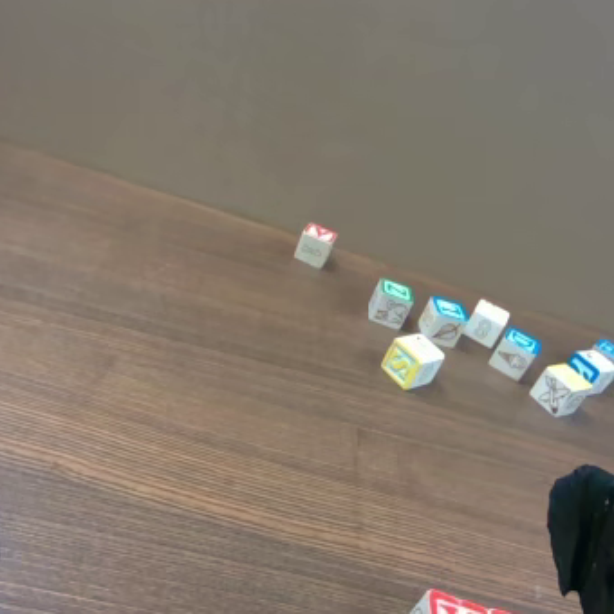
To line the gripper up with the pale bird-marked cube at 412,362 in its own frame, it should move 95 mm right and 168 mm down.
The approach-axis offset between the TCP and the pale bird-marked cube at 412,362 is 298 mm.
